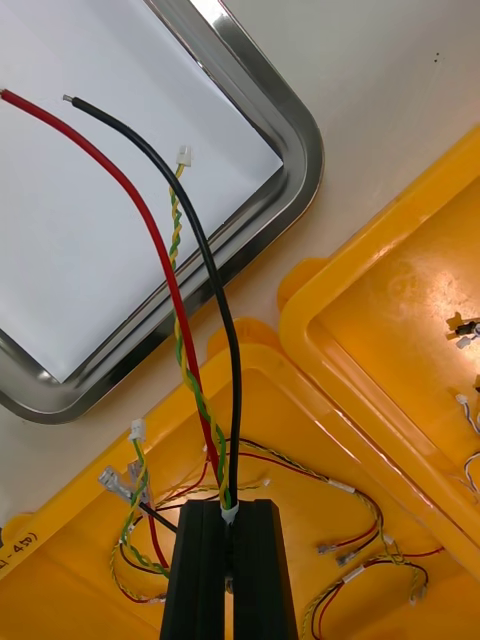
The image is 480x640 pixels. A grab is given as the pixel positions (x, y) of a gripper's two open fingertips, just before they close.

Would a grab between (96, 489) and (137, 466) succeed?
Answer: Yes

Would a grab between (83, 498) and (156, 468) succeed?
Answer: Yes

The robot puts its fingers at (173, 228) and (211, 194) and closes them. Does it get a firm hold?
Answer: Yes

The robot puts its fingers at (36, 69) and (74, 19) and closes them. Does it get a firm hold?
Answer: No

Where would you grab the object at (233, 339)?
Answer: [[158, 203], [198, 170]]

